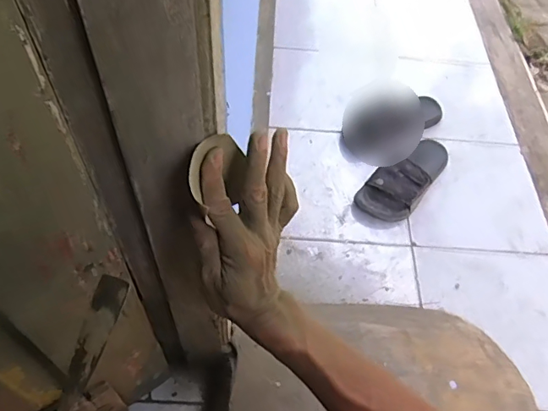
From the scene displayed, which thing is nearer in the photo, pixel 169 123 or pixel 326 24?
pixel 169 123

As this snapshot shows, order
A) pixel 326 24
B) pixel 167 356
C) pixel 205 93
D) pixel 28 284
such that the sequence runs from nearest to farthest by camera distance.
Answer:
pixel 205 93 < pixel 28 284 < pixel 167 356 < pixel 326 24

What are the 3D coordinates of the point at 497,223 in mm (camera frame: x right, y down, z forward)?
(447, 36, 954)

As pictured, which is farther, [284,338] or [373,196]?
[373,196]

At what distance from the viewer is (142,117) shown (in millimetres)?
322

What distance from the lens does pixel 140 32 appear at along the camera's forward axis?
10.59 inches

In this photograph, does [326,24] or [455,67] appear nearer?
[455,67]

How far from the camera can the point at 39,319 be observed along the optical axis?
42.9 centimetres

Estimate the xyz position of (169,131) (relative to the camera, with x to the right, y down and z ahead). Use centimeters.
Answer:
(-7.3, -5.2, 33.3)

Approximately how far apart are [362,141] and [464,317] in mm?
418

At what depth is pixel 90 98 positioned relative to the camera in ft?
1.053

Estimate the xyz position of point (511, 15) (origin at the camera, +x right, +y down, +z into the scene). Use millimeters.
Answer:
(691, -553, 1390)

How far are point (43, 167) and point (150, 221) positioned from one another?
0.132m

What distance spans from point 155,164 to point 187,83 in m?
0.082

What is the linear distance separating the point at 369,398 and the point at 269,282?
0.417ft

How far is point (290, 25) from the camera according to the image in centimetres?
128.1

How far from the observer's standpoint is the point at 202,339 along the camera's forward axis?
2.178 feet

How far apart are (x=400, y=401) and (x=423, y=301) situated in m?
0.491

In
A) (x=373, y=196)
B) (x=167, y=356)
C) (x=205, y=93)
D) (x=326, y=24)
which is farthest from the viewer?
(x=326, y=24)

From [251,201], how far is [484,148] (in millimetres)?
849

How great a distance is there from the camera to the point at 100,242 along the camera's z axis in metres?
0.403

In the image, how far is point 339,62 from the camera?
1229 millimetres

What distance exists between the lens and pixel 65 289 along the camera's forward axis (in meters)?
0.418
